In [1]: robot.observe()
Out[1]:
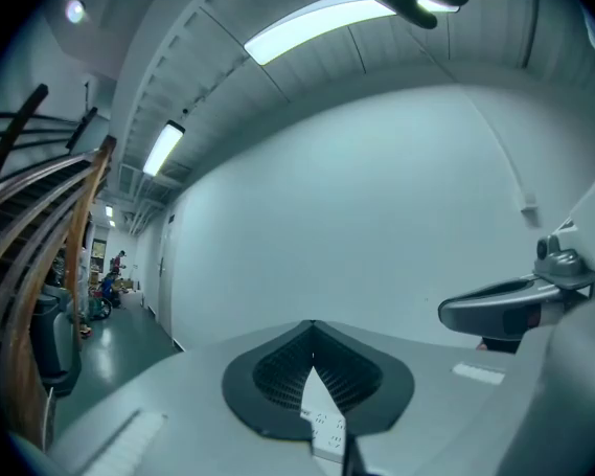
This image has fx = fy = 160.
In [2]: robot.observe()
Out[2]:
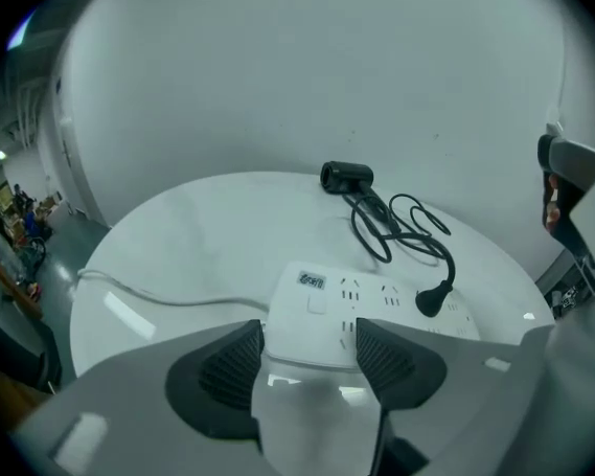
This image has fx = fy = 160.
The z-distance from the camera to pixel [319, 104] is 1.2 feet.
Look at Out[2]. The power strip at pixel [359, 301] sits 0.4 feet from the camera.
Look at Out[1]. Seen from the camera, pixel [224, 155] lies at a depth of 5.5 feet.
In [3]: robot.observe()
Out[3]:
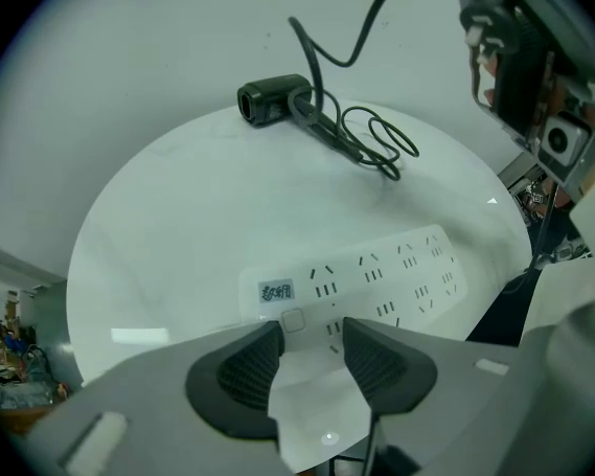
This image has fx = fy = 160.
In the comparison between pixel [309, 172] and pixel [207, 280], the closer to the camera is pixel [207, 280].
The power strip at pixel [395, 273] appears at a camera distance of 0.4 feet.
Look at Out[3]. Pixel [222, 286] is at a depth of 0.4 feet.
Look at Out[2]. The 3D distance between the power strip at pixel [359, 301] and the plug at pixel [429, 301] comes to 0.2 feet.
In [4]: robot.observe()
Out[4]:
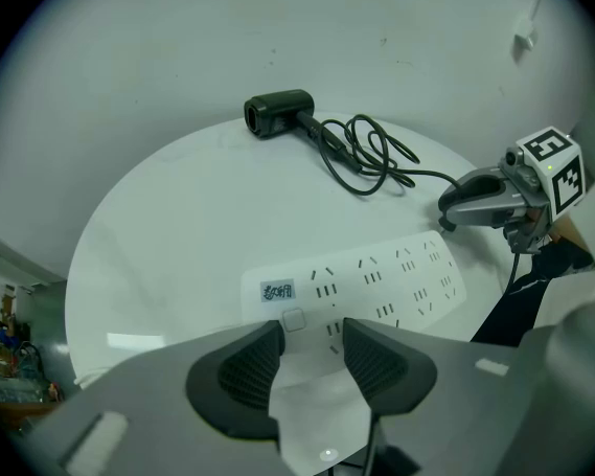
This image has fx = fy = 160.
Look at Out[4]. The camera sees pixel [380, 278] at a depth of 0.4 feet.
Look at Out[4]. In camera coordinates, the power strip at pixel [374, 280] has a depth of 0.4 feet.
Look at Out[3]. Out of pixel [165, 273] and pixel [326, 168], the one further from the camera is pixel [326, 168].
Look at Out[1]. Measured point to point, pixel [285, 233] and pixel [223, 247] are 2.1 feet apart.
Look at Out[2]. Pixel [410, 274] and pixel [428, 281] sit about 0.1 feet from each other.
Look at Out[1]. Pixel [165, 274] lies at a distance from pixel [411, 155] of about 10.7 feet.
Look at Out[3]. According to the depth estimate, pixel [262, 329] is 0.3 feet from the camera.
